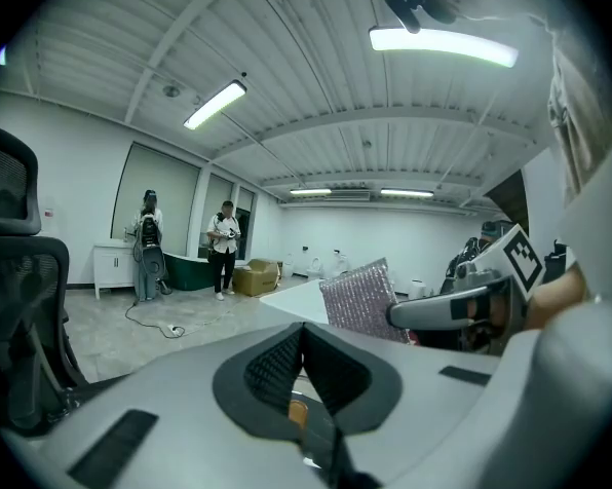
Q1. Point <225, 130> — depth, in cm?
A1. 216.6 cm

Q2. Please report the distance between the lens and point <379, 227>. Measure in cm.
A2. 427.4 cm

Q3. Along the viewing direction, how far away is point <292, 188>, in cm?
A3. 435.4 cm

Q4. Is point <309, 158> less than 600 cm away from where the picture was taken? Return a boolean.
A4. true

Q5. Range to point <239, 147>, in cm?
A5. 248.5 cm

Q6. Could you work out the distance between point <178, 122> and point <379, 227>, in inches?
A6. 205.9 in

